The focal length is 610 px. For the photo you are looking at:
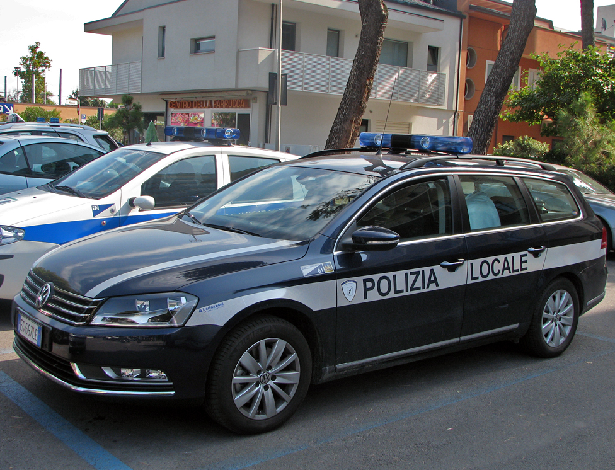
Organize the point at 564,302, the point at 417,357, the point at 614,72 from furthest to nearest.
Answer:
the point at 614,72
the point at 564,302
the point at 417,357

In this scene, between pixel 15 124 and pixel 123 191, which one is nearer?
pixel 123 191

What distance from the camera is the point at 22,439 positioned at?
343 centimetres

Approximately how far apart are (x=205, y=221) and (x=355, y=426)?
5.99 ft

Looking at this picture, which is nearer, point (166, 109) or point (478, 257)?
point (478, 257)

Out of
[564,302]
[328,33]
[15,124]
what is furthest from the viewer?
[328,33]

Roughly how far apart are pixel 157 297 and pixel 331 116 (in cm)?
2452

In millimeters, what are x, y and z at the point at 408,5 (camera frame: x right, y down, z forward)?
(4479, -10147, 27097)

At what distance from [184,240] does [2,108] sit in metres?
38.7

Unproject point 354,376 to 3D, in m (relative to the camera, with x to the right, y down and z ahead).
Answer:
(0.36, 1.08, 4.69)

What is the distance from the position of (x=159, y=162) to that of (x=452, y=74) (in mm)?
26560

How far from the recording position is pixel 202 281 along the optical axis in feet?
11.1

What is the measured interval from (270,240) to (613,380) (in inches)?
118

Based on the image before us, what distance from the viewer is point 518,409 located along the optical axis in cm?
417

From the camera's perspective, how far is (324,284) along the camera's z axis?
12.3 feet

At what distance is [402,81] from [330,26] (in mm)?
4139

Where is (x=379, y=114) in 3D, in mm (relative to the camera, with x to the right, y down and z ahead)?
(3369, -5688, 28834)

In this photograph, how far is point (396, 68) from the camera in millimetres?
27162

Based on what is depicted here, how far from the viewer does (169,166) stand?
6.34 metres

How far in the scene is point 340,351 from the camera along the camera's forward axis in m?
3.89

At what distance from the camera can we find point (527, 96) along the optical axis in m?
21.3

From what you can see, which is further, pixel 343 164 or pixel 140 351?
pixel 343 164

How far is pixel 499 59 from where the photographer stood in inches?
545
